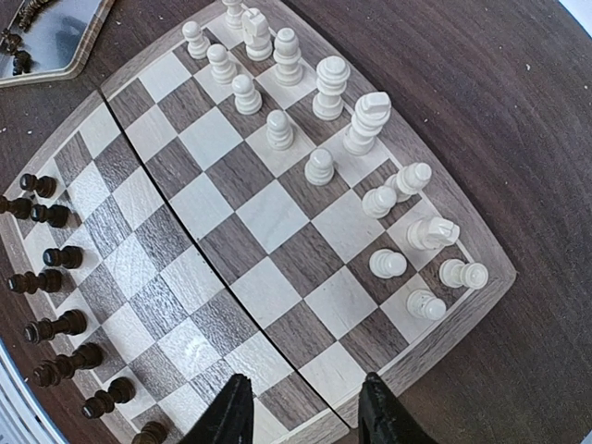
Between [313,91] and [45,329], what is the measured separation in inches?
8.44

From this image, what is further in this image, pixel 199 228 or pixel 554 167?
pixel 554 167

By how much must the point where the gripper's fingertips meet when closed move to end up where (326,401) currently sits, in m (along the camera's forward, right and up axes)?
(0.068, 0.013, -0.051)

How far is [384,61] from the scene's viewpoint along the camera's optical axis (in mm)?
211

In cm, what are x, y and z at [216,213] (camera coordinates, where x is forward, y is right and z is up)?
(17.3, -4.7, 0.3)

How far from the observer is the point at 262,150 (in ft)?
0.58

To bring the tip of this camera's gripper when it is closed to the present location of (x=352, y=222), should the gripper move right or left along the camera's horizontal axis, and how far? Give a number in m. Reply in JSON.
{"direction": "right", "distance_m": 0.027}

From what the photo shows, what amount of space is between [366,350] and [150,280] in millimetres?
131

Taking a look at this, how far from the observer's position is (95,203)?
17.4cm

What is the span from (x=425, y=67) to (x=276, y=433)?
0.27m

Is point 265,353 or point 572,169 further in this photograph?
point 572,169

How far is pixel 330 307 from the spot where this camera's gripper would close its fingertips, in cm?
7.6

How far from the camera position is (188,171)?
176mm

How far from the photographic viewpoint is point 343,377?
162 mm

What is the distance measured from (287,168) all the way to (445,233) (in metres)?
0.09

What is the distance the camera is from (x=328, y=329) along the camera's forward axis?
0.542ft

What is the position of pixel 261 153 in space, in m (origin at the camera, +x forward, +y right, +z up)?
(0.177, -0.023, 0.038)

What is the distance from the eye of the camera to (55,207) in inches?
6.50

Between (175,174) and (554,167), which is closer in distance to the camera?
(175,174)

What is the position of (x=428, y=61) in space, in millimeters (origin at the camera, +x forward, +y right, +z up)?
(211, 100, 123)

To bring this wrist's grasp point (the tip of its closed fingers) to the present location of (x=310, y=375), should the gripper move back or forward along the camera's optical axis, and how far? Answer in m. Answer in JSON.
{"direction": "forward", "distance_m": 0.070}

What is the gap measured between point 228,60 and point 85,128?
11.4cm

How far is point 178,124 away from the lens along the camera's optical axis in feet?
0.59

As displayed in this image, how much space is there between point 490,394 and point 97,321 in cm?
28.4

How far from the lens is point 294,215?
0.17 metres
